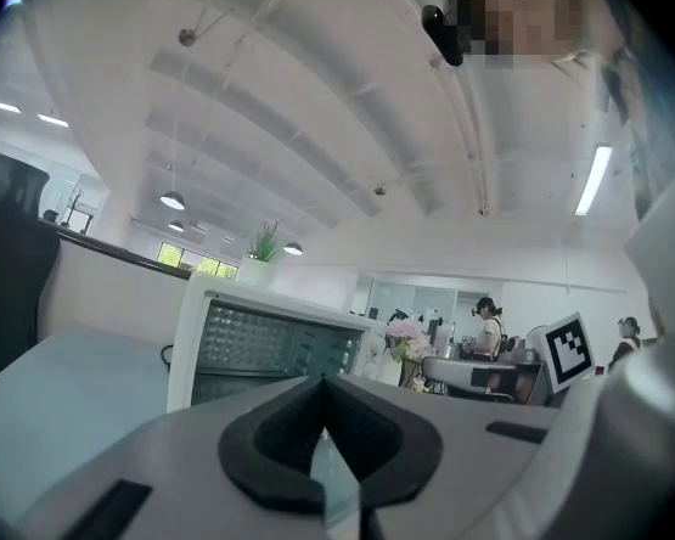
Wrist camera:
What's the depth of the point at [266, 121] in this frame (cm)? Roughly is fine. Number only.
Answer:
242
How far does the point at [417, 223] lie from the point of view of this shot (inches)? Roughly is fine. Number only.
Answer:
150
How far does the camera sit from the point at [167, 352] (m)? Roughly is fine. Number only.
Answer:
0.38
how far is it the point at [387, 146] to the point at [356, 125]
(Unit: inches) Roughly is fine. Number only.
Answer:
21
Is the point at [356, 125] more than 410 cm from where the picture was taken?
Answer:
no
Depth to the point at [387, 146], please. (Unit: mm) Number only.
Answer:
2514
